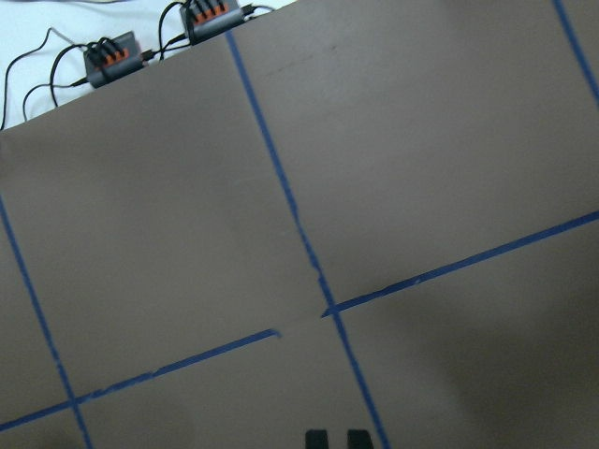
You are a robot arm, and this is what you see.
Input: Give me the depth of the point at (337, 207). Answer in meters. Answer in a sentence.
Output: From the viewpoint of this photo, the point at (337, 207) is 0.565 meters away.
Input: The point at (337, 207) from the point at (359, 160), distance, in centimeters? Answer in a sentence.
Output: The point at (337, 207) and the point at (359, 160) sit about 6.7 centimeters from each other.
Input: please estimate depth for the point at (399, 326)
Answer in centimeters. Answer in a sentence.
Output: The distance from the camera to the point at (399, 326) is 55.4 centimeters.
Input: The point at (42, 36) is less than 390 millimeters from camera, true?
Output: no
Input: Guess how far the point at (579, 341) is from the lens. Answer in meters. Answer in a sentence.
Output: The range from the camera to the point at (579, 341) is 0.527 meters.
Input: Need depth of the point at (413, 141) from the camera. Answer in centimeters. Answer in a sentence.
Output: The point at (413, 141) appears at a camera distance of 55.4 centimeters.
